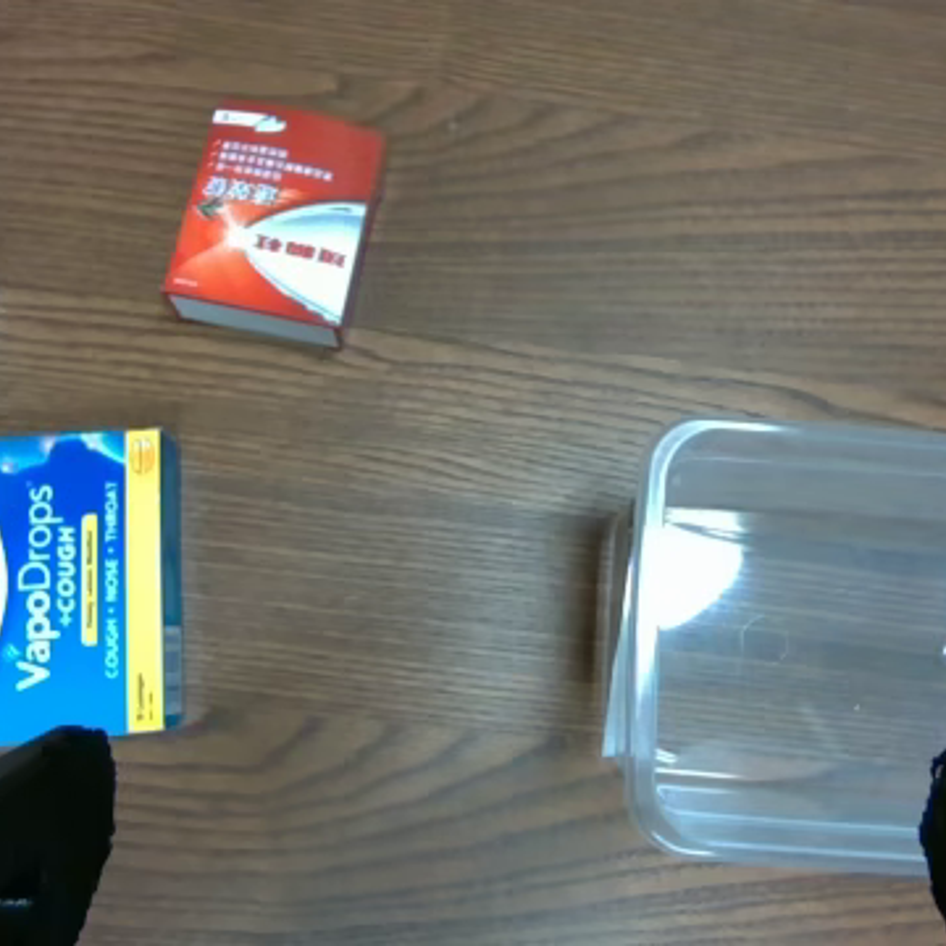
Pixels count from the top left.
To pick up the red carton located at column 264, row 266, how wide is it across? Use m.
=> I'd say 0.069 m.
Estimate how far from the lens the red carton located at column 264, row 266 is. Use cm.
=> 33.4 cm.
